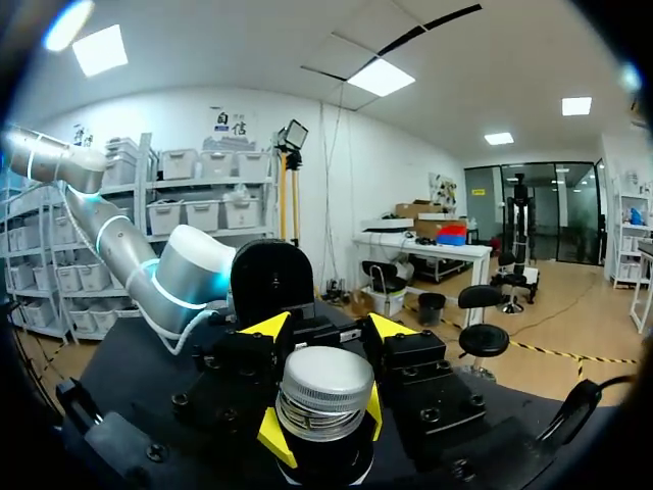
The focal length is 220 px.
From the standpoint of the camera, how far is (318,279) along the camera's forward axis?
2.598 m

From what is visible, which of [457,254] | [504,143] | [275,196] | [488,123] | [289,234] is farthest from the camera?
[504,143]

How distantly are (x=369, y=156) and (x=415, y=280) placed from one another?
77.17 inches

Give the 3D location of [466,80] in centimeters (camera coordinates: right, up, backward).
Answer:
(158.7, 190.9, -160.2)

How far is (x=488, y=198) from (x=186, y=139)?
600.6 centimetres

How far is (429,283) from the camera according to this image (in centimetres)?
290.1

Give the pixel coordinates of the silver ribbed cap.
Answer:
(327, 388)

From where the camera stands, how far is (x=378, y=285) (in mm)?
1702

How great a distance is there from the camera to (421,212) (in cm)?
304.3

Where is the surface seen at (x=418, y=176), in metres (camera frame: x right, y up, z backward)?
(1.574, 1.202, -3.554)

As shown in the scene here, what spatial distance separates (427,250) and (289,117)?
6.933ft

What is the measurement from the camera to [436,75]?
5.459ft

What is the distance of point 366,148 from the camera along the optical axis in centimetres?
286.6

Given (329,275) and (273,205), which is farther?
(329,275)

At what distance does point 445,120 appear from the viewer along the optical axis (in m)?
2.797

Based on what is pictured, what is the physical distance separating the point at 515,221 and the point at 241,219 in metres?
3.122

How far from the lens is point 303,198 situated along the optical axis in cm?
241.5

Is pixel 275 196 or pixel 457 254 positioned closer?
pixel 457 254
